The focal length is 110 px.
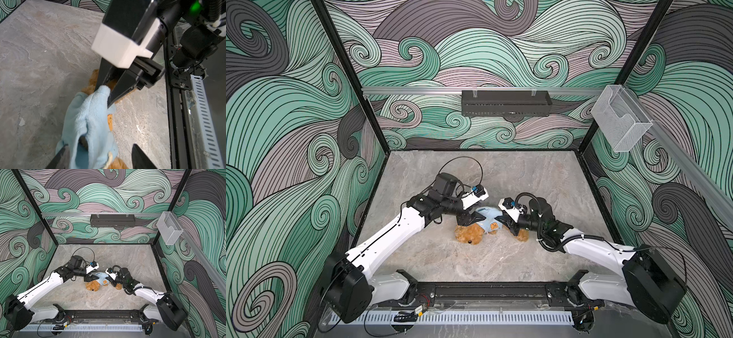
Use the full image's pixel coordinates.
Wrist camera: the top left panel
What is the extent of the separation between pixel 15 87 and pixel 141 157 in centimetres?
39.5

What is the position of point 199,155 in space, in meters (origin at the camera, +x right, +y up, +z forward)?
(0.219, -0.170, 0.307)

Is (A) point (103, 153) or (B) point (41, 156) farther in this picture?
(B) point (41, 156)

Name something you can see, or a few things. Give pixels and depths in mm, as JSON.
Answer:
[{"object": "light-blue fleece garment", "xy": [90, 120], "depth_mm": 124}]

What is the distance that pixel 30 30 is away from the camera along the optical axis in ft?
1.412

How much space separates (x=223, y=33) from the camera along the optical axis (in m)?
0.289

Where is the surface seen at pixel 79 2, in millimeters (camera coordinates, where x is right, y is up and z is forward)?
(-192, 436, 607)

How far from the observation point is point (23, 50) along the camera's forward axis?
1.235 feet

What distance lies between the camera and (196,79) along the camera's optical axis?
1.424ft

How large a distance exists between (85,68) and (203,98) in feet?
1.338

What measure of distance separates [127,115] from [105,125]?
0.200 metres

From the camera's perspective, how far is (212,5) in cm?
15.0

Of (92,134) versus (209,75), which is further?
(209,75)

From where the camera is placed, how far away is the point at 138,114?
33.5 centimetres

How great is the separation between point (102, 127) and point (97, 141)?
0.018 metres

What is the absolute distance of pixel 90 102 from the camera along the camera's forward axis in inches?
5.55

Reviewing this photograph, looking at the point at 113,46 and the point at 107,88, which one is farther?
the point at 107,88

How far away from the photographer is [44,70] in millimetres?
351
